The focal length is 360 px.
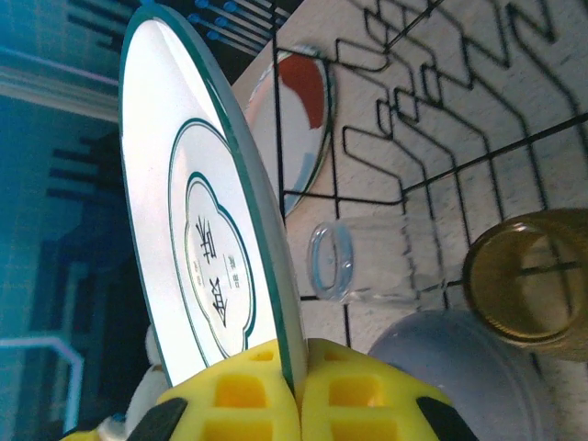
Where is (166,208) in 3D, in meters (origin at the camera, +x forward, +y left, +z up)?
(0.202, 0.072, 0.009)

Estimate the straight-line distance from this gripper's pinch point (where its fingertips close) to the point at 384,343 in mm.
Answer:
152

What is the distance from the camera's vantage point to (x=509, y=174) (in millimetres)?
250

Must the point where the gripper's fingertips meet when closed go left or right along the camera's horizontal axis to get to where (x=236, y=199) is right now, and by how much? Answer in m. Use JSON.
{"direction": "left", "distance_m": 0.022}

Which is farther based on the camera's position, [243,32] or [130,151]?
[243,32]

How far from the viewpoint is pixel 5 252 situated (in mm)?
675

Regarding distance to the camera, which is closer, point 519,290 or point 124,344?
point 519,290

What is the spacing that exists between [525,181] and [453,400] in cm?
15.2

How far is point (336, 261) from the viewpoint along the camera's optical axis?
24.1 centimetres

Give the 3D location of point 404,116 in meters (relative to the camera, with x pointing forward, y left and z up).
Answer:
(0.336, -0.102, 0.101)

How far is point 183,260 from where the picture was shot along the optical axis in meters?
0.207

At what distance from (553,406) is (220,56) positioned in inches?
26.59

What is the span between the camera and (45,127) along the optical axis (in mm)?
743

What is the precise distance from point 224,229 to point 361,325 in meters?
0.252

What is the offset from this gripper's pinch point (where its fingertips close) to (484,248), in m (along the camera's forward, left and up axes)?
(0.062, -0.081, 0.024)

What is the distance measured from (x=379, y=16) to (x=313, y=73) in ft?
0.332

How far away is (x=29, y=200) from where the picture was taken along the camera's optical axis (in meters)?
0.709

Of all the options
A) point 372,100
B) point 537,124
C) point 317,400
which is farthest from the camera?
point 372,100

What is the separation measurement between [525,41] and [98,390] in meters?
0.865

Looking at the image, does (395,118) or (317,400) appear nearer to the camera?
(317,400)

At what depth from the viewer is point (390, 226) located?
24.5 cm

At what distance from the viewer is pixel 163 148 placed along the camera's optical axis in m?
0.175

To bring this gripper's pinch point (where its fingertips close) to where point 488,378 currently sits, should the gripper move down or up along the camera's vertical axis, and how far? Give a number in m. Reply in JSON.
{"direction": "down", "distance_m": 0.046}

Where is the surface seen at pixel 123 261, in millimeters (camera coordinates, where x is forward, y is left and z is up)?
(784, 376, -82)

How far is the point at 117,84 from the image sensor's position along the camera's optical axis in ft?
2.478

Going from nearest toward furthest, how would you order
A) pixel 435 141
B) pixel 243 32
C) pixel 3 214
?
pixel 435 141
pixel 243 32
pixel 3 214

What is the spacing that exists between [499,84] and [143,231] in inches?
10.72
